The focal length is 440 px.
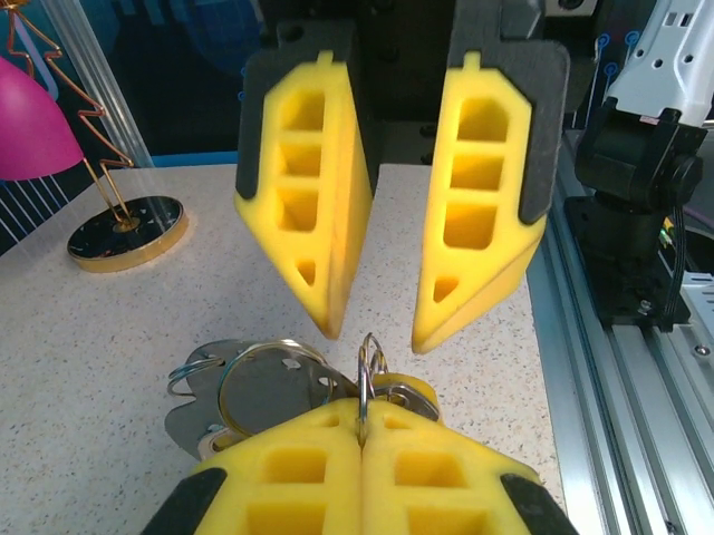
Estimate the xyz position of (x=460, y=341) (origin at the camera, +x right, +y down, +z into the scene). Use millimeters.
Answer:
(91, 66, 383)

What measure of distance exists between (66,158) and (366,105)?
458 millimetres

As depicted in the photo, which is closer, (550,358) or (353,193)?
(353,193)

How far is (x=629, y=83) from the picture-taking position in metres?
0.338

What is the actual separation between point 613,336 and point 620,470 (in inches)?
4.71

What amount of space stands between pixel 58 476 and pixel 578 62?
42.7 cm

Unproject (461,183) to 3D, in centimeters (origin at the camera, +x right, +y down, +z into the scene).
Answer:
(2.4, -1.9, 10.1)

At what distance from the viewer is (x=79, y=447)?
0.353m

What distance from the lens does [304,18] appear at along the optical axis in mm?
112

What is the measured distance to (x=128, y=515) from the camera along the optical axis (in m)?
0.305

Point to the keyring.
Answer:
(366,359)

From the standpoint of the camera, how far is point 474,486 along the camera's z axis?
6.1cm

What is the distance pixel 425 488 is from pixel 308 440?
0.86 inches

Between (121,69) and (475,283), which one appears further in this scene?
(121,69)

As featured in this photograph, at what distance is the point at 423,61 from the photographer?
0.398 feet

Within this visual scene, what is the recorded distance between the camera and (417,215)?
1.796ft

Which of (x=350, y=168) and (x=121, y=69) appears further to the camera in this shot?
(x=121, y=69)

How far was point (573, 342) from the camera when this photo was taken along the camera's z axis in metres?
0.369
